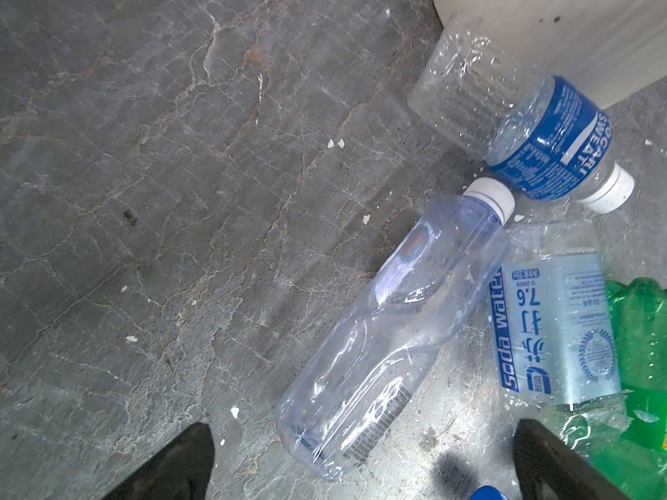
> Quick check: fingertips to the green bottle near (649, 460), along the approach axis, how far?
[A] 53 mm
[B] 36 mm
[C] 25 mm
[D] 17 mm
[A] 53 mm
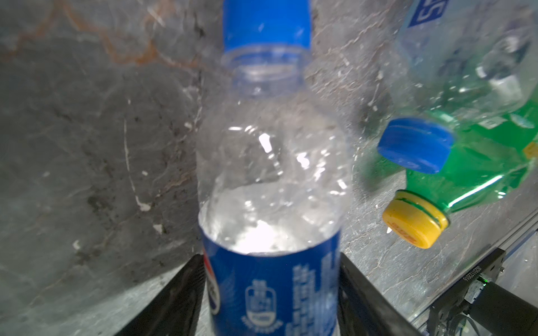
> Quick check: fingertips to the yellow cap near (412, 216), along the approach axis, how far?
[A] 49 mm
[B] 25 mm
[B] 25 mm
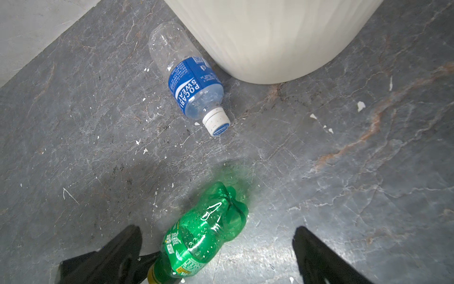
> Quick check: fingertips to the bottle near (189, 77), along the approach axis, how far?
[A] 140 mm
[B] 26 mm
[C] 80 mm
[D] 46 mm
[A] 140 mm
